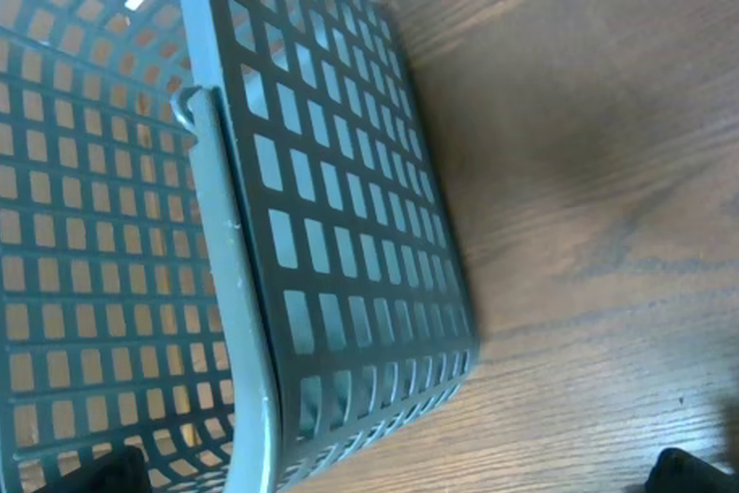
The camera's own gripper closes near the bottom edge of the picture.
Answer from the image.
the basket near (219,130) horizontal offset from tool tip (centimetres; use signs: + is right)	-6
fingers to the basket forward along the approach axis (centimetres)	12
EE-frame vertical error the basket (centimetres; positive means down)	-4
